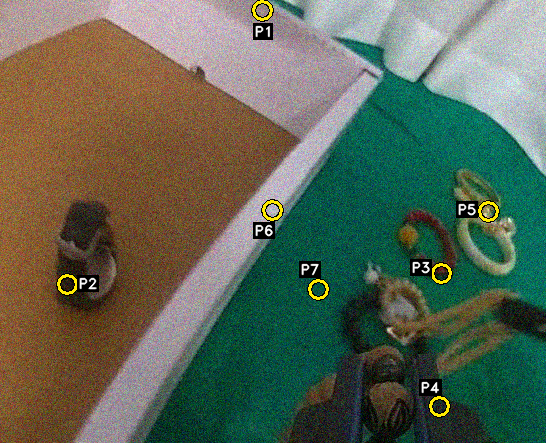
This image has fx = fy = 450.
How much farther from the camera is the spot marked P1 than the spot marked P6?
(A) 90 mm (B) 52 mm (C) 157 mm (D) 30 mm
(C)
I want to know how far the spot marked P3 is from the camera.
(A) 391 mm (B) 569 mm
(A)
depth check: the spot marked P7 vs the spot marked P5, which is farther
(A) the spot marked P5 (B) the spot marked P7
(A)
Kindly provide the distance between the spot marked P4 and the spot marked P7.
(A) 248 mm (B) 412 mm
(A)
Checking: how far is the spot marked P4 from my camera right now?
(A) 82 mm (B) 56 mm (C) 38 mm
(A)
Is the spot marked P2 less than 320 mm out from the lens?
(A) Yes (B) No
(A)
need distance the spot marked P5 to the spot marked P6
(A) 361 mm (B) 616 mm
(A)
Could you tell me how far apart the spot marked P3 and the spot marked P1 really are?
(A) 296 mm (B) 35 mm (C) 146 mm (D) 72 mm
(A)
